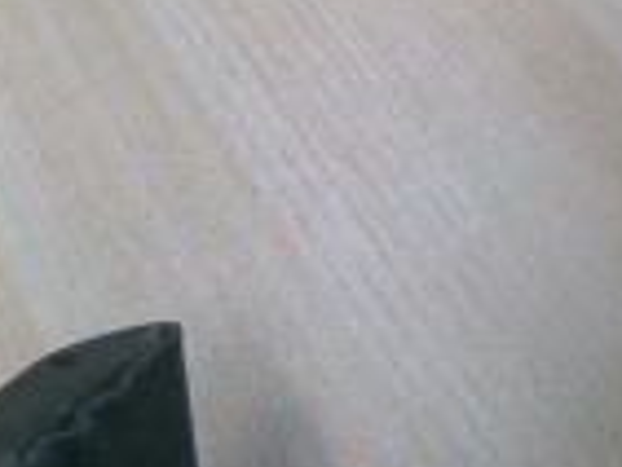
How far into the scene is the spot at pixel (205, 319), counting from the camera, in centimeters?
Around 11.7 cm.
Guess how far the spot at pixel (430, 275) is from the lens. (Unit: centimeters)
Looks like 11.7 cm.
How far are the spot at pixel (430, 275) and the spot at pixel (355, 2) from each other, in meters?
My estimate is 0.045 m.
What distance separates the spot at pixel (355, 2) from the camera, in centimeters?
Somewhere near 14.1 cm.
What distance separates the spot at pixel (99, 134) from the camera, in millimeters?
The spot at pixel (99, 134) sits about 132 mm away.
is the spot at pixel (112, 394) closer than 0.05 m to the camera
No
